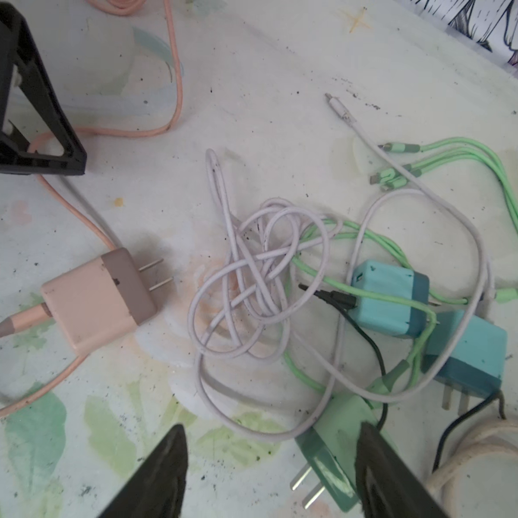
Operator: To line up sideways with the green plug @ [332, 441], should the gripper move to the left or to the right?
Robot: right
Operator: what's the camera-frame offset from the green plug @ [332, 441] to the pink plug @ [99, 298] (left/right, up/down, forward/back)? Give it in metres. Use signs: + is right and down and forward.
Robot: [-0.126, -0.074, -0.004]
